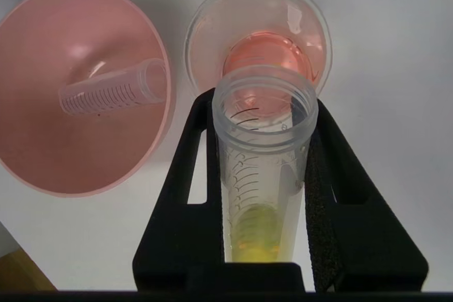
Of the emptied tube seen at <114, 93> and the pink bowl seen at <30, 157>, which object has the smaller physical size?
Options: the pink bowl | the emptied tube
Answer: the emptied tube
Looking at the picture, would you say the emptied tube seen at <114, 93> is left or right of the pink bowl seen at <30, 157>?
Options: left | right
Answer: right
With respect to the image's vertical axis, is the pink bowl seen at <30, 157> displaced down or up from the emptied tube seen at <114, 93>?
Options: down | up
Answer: down
